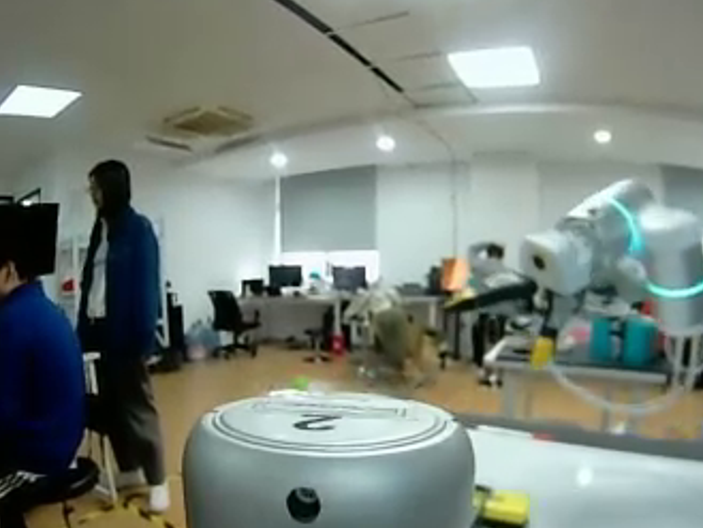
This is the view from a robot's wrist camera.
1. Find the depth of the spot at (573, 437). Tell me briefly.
Depth: 0.70 meters.
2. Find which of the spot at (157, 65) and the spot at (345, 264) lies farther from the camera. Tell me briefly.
the spot at (345, 264)
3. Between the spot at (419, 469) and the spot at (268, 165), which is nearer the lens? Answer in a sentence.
The nearer one is the spot at (419, 469).
